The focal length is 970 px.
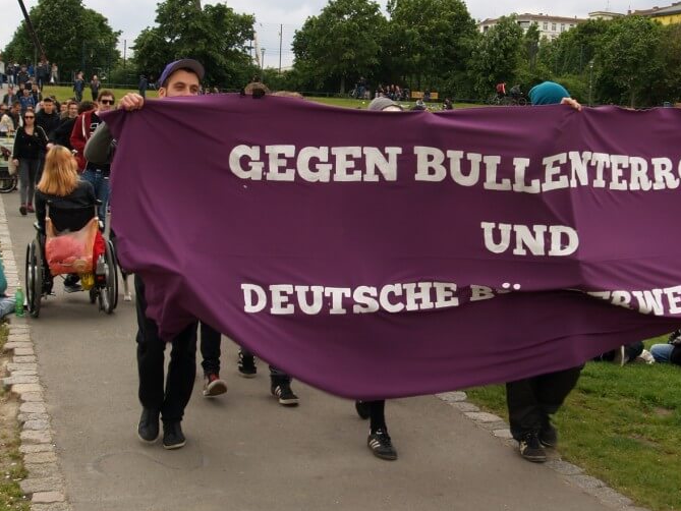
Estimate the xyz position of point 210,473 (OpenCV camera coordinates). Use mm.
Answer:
(-799, 1343, 6088)

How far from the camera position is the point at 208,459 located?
6.33 meters

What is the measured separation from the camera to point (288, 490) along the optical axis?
5.88 metres

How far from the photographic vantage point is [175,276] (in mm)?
5672

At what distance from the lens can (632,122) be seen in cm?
673

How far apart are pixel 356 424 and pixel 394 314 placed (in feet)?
5.07

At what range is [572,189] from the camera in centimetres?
633

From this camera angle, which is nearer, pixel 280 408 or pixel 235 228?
pixel 235 228

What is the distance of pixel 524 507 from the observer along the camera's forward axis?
570cm

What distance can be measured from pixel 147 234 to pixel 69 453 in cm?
155

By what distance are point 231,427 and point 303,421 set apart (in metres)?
0.54

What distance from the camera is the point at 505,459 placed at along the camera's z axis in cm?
654

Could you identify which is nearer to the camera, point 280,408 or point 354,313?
point 354,313

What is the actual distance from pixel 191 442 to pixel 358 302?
65.4 inches

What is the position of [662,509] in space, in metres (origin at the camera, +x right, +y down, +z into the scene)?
(1.91, 1.51, 5.73)

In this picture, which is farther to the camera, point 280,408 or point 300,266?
point 280,408

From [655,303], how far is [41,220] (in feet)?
21.9

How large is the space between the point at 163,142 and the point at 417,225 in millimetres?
1675

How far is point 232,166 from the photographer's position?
19.9 feet

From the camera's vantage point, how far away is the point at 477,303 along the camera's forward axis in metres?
6.08

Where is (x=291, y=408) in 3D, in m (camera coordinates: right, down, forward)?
(-0.37, 1.17, 7.52)
